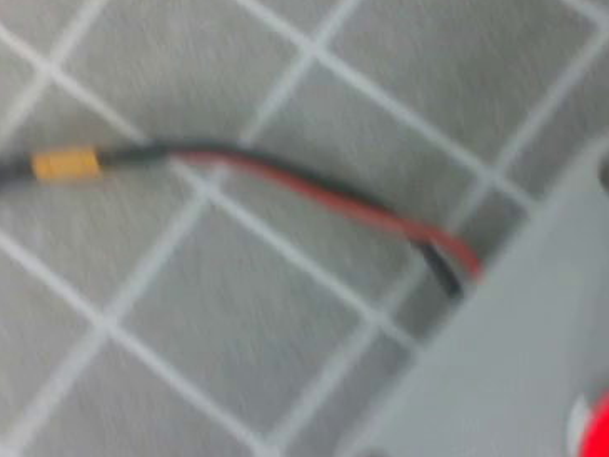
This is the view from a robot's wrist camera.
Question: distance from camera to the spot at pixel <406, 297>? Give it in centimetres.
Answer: 22.0 centimetres

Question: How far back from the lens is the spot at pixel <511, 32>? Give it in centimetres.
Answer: 21.7 centimetres

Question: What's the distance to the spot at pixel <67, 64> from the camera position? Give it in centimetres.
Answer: 23.8 centimetres

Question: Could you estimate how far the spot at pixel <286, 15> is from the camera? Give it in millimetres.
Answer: 228 millimetres

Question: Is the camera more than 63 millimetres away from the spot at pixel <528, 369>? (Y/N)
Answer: Y

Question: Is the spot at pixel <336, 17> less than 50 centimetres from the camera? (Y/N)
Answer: Y

